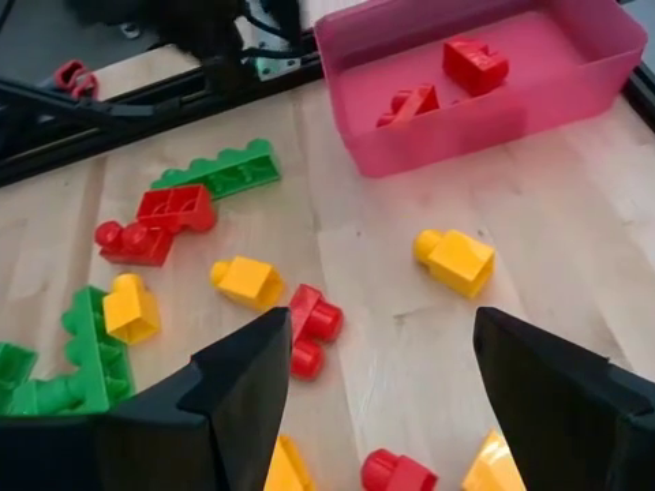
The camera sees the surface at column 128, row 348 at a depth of 39.0 centimeters.
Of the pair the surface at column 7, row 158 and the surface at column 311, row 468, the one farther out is the surface at column 7, row 158.
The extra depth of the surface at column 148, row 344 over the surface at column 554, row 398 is 31.6 centimeters.
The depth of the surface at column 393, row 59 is 49.4 centimeters.
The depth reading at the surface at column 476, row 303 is 32.6 centimeters.
